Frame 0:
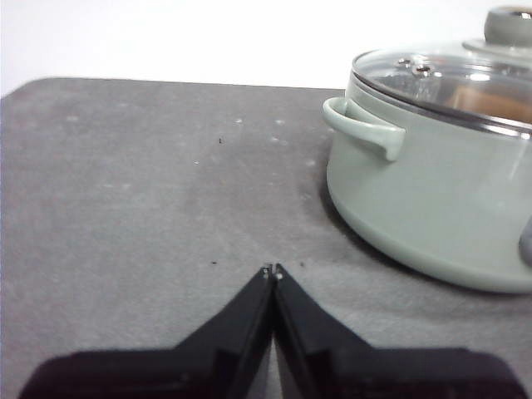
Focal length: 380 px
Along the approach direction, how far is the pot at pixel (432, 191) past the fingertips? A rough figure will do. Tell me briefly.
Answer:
130 millimeters along the approach axis.
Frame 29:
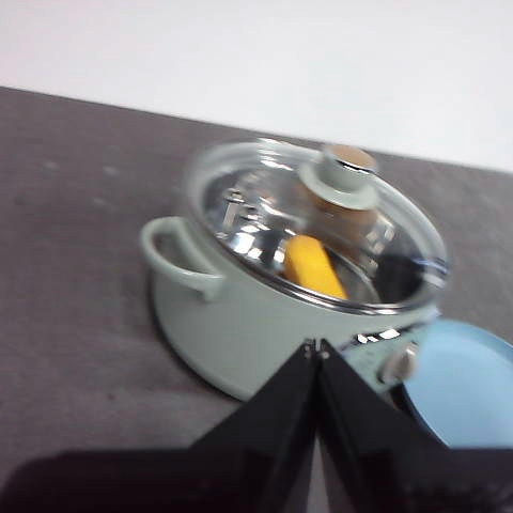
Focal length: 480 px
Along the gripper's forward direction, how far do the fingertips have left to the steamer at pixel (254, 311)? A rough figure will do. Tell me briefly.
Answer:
Estimated 183 millimeters.
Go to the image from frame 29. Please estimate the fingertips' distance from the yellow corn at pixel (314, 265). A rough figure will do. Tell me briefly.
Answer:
Close to 324 millimeters.
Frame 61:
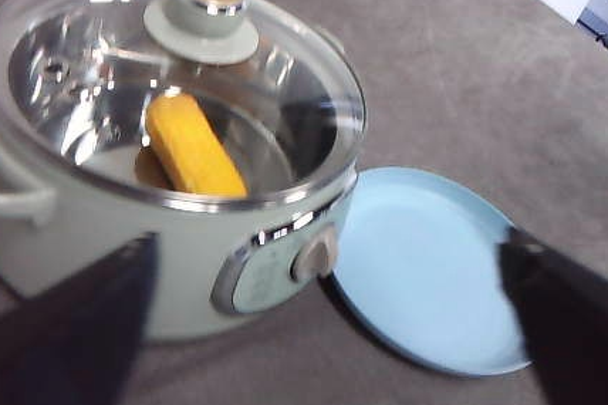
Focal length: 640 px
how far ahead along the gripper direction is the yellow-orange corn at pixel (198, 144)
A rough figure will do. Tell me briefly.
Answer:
Still 300 millimeters.
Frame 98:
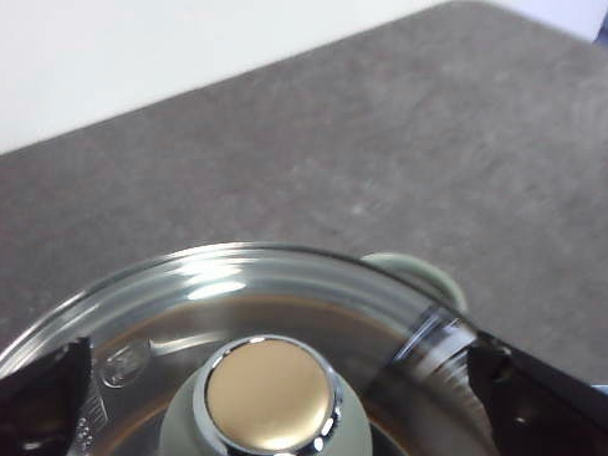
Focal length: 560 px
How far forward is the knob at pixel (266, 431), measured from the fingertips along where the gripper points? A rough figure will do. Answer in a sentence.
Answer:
That'd be 28 millimeters.
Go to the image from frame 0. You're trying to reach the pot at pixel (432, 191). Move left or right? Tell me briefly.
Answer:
Going by the photo, right.
